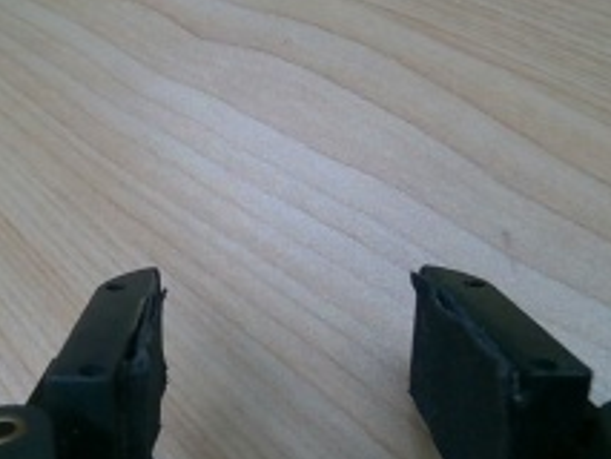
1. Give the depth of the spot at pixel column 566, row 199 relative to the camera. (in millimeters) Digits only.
132
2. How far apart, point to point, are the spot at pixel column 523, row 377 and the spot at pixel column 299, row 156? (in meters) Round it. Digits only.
0.09
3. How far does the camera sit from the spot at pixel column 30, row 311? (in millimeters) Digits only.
127
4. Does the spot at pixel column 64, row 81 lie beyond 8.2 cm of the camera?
Yes
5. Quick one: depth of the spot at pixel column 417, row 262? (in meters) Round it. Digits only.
0.13
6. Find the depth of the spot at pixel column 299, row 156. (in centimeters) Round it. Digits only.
14
